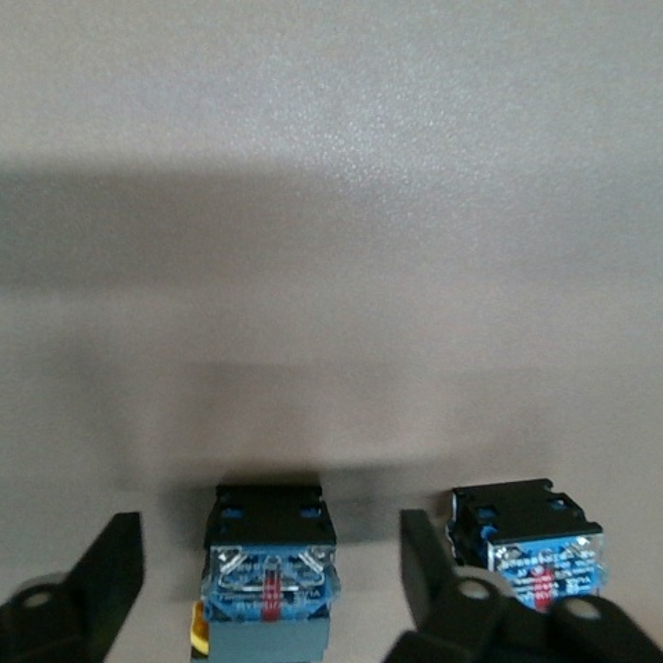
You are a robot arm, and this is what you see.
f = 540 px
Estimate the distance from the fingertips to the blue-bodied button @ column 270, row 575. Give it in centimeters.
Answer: 2.6 centimeters
